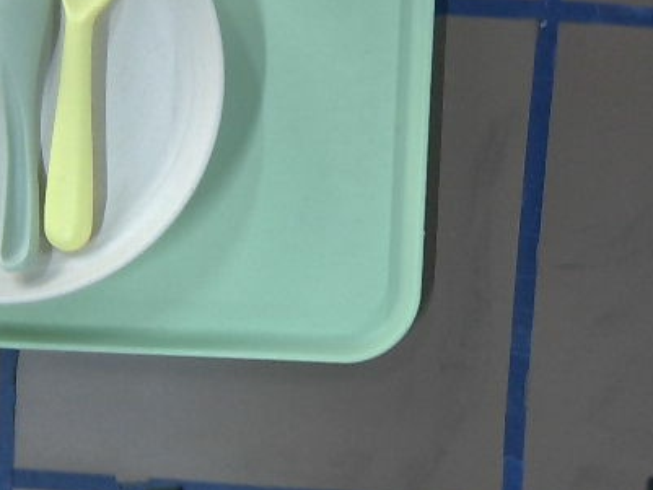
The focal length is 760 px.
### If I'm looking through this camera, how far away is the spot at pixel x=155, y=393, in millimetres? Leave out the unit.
364

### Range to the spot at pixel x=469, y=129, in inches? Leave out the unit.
14

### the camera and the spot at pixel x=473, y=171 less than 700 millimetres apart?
Yep.

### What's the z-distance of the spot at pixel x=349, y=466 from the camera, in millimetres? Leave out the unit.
363

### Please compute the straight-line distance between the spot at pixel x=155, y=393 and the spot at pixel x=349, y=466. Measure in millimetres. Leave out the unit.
99

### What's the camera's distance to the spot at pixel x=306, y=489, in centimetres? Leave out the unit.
36

